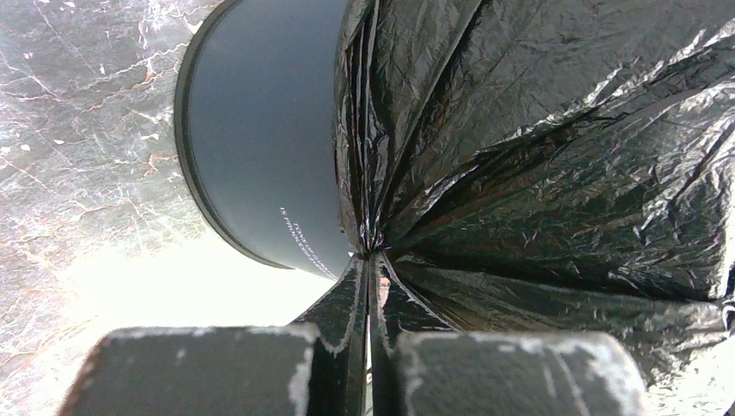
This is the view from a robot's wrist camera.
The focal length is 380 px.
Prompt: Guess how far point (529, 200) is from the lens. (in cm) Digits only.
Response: 13.0

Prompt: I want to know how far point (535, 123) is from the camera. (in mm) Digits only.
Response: 129

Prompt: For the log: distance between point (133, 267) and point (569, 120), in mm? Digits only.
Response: 247

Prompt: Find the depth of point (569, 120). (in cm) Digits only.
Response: 12.8

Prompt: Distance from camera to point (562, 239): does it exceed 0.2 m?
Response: no

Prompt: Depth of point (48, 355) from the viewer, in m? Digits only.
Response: 0.202

